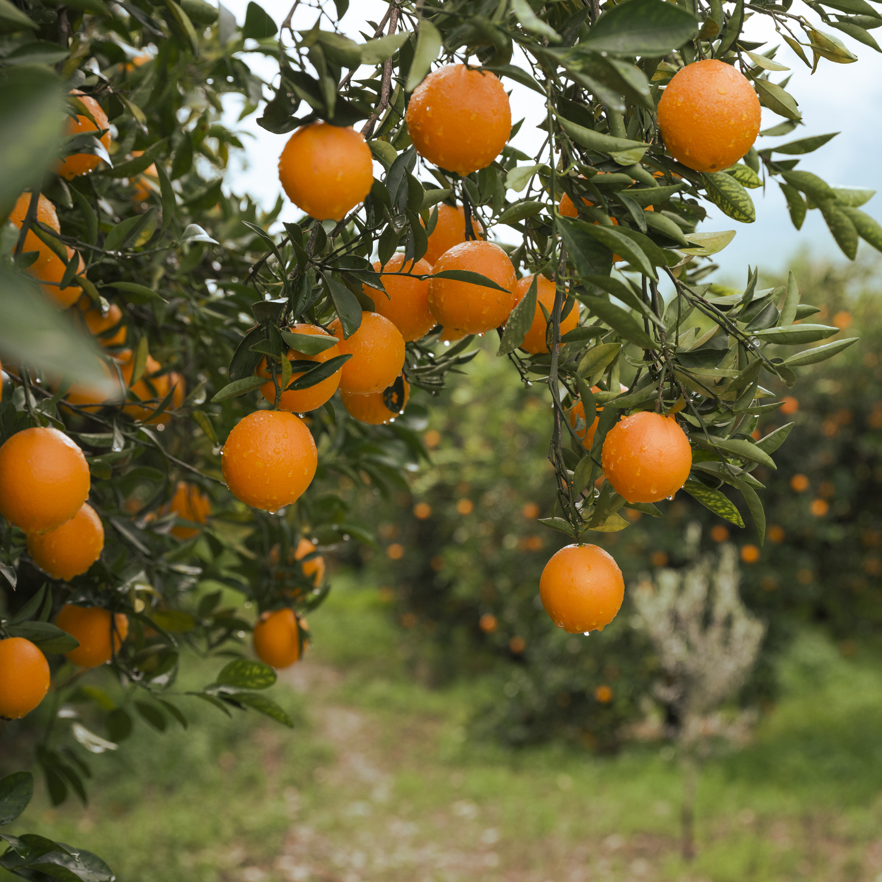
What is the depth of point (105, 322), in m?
1.47
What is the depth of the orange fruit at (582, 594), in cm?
96.0
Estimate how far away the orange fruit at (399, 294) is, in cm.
100.1
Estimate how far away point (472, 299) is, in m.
0.93
